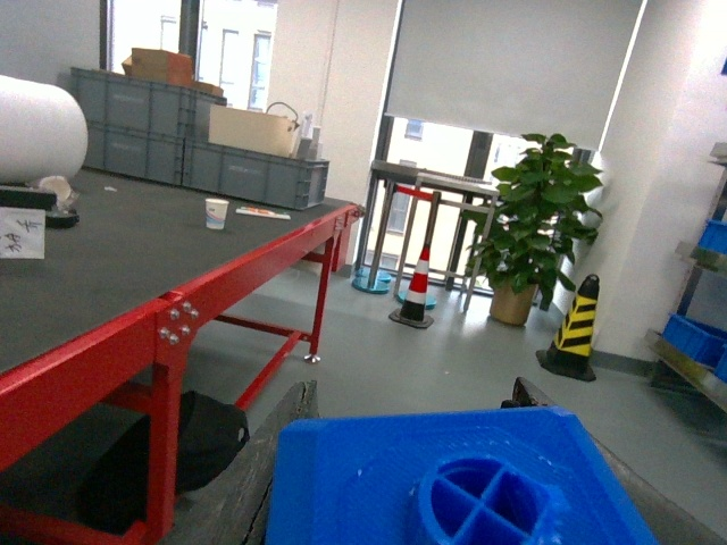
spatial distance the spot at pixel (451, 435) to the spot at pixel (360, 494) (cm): 1.6
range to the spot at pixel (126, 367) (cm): 74.7
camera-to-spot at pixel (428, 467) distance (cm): 6.3
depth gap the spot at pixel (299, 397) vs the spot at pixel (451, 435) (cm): 2.4
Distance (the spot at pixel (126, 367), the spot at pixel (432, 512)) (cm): 81.2
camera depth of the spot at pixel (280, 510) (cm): 6.1
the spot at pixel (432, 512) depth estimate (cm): 5.7
